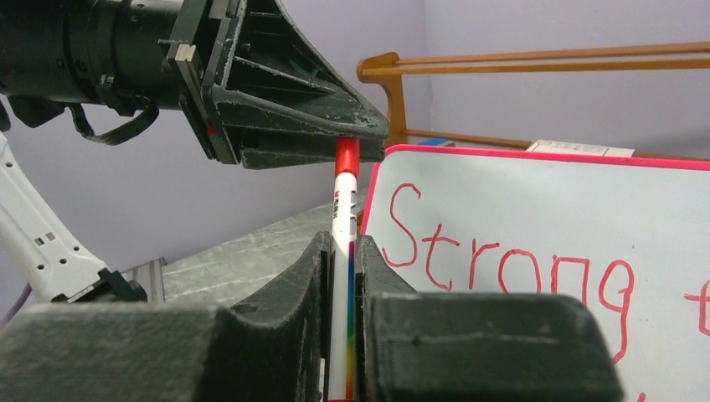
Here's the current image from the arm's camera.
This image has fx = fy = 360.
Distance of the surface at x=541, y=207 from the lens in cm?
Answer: 26.4 centimetres from the camera.
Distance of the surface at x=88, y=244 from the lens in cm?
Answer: 65.5 centimetres from the camera.
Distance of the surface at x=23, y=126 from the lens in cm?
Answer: 55.6 centimetres from the camera.
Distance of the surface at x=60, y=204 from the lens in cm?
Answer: 61.5 centimetres from the camera.
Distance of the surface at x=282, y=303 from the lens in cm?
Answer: 8.3 centimetres from the camera.
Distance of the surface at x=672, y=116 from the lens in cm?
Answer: 50.7 centimetres from the camera.
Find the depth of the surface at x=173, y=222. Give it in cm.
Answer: About 71.5 centimetres.
